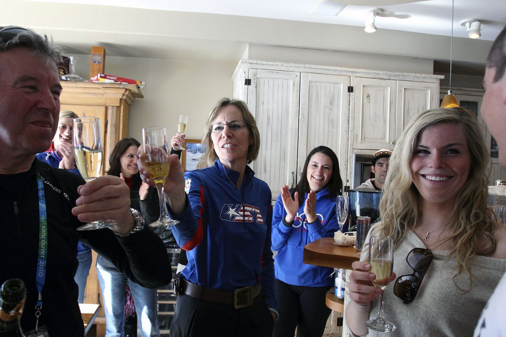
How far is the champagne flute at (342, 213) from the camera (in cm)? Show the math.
Endpoints: (342, 195), (341, 231)
Actual span ≈ 24.8 cm
Apparent span = √((342 - 341)² + (231 - 195)²) = 36 px
Focal length ≈ 370 px
Distance from the camera = focal length · actual span / apparent span = 370 · 24.8 / 36 = 254.9 cm
